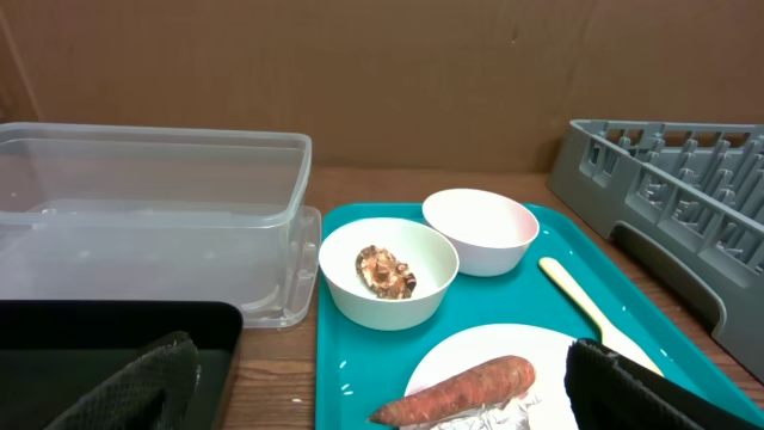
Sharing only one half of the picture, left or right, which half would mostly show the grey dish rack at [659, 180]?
right

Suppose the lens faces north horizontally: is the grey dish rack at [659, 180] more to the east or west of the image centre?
east

